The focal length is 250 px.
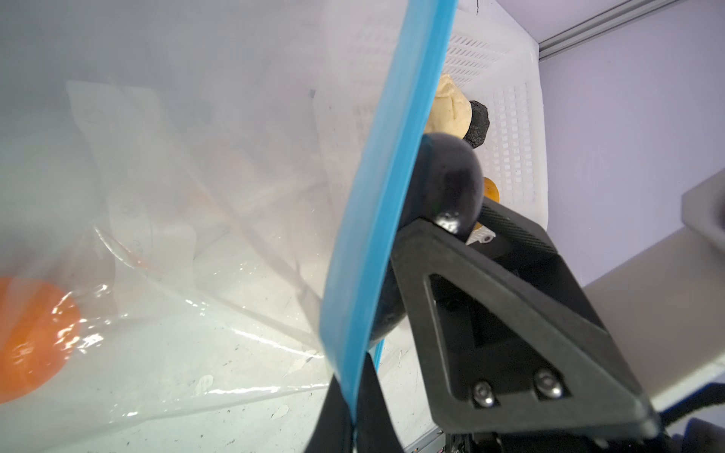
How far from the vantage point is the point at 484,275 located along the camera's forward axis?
7.7cm

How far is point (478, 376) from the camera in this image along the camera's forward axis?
0.095 meters

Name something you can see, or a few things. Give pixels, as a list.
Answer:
- clear floppy zip-top bag [196, 157]

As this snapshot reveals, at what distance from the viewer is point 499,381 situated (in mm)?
90

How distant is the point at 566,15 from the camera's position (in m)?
0.547

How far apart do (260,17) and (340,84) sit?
0.094 meters

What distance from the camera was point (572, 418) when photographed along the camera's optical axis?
7.7 cm

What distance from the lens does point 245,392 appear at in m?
0.238

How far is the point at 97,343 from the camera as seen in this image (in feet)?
0.589

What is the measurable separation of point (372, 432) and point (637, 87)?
79.6 cm

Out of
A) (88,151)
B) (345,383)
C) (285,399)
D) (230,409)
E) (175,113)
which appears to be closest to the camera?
(345,383)

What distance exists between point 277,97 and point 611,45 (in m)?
0.737

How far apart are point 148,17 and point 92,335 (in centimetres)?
22.1

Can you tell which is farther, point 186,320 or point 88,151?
point 186,320

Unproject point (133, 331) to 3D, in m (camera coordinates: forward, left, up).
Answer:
(0.191, 0.168, -0.076)

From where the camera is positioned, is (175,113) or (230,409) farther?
(230,409)

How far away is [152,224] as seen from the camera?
196 mm

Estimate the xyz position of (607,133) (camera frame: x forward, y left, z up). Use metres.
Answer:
(0.557, -0.551, 0.184)
